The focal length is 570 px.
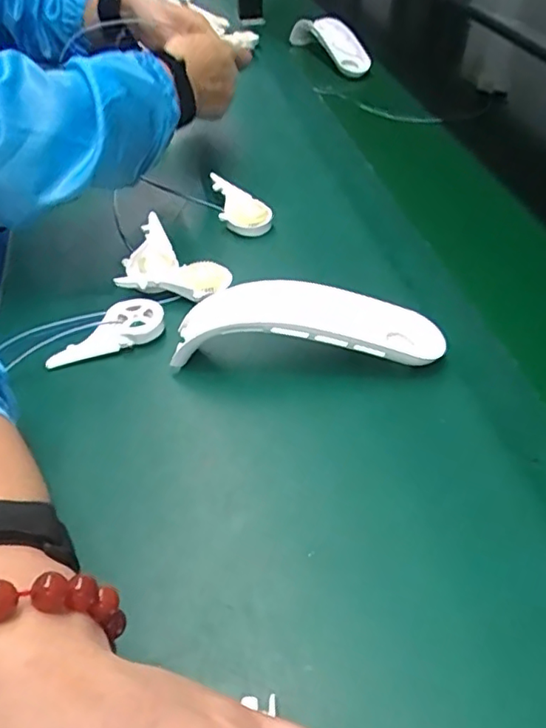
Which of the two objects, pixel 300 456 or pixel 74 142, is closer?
pixel 300 456

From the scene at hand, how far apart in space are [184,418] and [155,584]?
12.2 centimetres

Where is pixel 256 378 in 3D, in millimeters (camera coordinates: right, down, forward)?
(-12, 11, 419)

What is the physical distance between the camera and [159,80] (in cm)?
50.5

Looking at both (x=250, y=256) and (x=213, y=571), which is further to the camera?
(x=250, y=256)

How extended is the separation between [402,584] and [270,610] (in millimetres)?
73

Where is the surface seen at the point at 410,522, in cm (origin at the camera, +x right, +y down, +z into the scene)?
(8.0, 9.2, 32.8)

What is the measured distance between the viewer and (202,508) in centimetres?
33.8

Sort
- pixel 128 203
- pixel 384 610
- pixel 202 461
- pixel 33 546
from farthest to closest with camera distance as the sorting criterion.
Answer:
pixel 128 203, pixel 202 461, pixel 384 610, pixel 33 546

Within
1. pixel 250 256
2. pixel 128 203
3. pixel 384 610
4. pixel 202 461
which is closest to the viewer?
pixel 384 610

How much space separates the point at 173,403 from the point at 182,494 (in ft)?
0.271

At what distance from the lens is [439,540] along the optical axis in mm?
319

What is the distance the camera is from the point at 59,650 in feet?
0.655

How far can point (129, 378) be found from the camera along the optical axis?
42.8cm

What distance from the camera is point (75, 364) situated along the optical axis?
17.15 inches

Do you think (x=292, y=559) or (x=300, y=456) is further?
(x=300, y=456)

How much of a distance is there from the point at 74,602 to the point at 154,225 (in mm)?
380

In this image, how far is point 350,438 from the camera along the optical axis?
1.229ft

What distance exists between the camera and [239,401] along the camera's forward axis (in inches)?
16.09

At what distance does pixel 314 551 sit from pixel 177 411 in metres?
0.144

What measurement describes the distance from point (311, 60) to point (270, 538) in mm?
873

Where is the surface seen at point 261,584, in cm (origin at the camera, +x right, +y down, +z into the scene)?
(-0.6, 11.9, 30.3)

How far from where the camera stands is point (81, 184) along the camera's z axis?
0.448 meters
